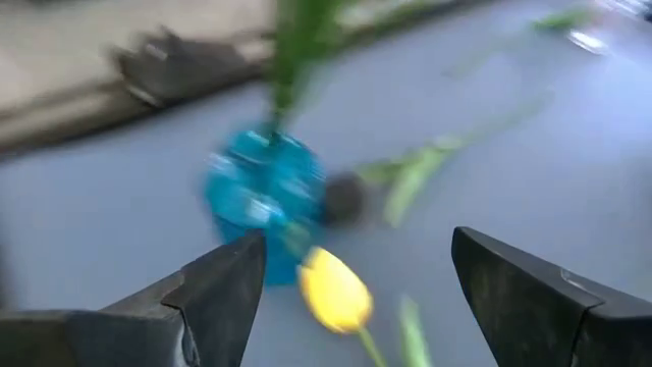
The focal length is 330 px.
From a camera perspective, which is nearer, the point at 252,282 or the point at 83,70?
the point at 252,282

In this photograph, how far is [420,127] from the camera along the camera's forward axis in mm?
329

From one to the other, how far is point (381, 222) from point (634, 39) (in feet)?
1.761

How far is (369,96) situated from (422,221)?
155mm

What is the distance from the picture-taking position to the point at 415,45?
0.420m

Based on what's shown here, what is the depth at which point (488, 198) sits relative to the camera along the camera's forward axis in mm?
285

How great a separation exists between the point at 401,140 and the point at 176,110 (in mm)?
212

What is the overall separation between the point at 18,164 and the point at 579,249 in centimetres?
44.6

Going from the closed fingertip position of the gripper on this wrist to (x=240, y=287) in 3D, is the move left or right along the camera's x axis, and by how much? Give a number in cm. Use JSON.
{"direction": "left", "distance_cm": 3.3}

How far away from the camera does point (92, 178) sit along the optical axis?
9.94 inches

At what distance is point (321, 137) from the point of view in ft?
1.005

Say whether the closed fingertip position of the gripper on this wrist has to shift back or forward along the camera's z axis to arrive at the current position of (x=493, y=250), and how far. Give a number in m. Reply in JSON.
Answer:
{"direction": "back", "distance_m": 0.023}

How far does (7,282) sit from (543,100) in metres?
0.507

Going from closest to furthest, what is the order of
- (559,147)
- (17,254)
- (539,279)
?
(539,279) < (17,254) < (559,147)

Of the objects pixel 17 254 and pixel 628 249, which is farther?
pixel 628 249

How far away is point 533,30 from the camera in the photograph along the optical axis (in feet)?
1.560

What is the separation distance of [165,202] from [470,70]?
0.365m

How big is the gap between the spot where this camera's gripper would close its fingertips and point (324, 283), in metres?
0.099

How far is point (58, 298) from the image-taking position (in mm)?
200

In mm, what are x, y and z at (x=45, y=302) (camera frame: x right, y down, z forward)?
(-172, 70, 198)

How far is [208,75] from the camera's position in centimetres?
31.8

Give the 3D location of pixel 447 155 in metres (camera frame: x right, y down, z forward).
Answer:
(0.111, -0.029, 0.311)

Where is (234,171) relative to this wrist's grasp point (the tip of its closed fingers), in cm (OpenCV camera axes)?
(-5.8, -2.7, 5.9)

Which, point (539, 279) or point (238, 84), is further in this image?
point (238, 84)

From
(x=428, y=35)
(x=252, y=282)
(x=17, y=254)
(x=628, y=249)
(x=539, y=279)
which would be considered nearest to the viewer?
(x=539, y=279)

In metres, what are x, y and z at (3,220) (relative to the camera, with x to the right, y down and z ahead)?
(-0.225, 0.023, 0.226)

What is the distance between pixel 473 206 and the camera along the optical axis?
0.911 ft
